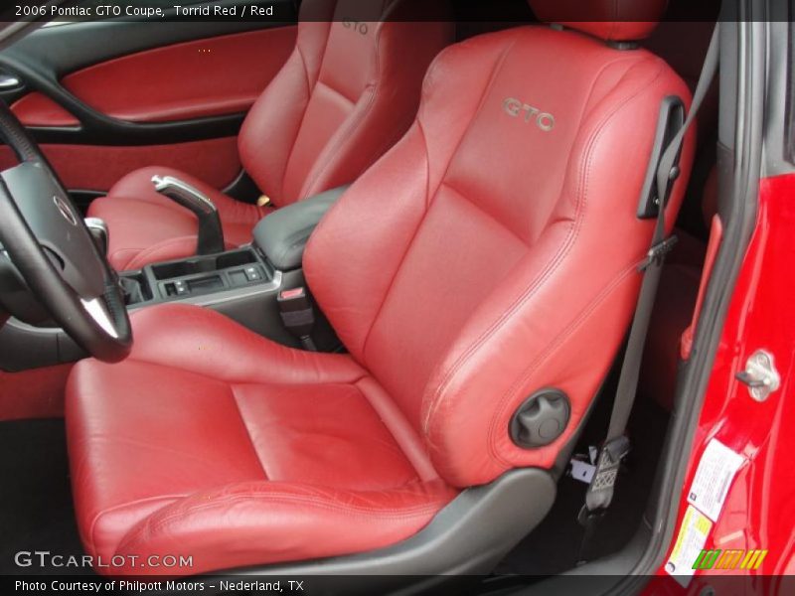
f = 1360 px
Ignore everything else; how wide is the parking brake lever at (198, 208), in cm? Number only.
3.6
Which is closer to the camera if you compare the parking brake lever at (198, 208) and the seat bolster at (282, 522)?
seat bolster
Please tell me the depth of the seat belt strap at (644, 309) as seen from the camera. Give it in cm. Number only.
166.8
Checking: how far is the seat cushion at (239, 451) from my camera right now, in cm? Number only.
183.9
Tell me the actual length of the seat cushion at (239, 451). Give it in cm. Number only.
52.5
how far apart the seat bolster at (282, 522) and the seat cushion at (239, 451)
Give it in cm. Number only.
23.0
